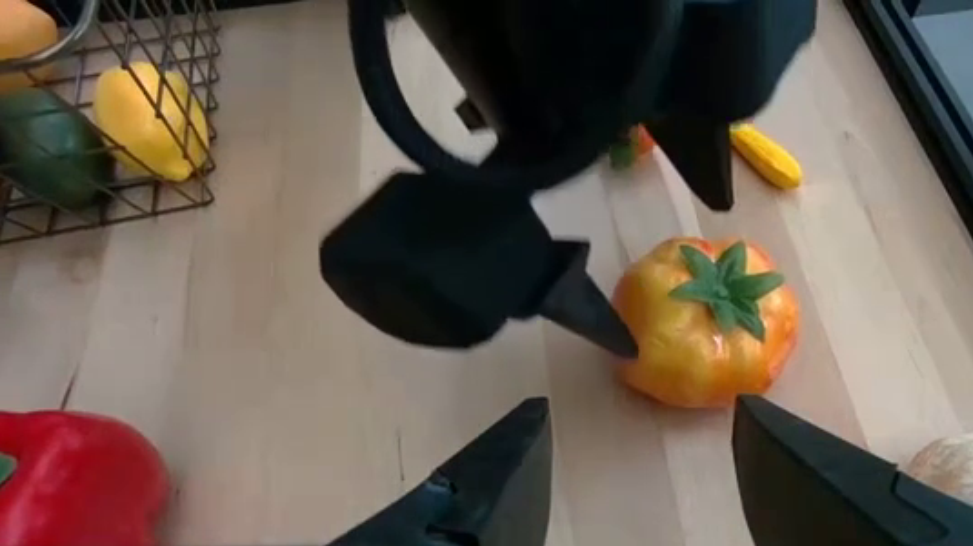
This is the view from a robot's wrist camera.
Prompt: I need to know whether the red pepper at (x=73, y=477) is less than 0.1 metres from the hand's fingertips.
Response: No.

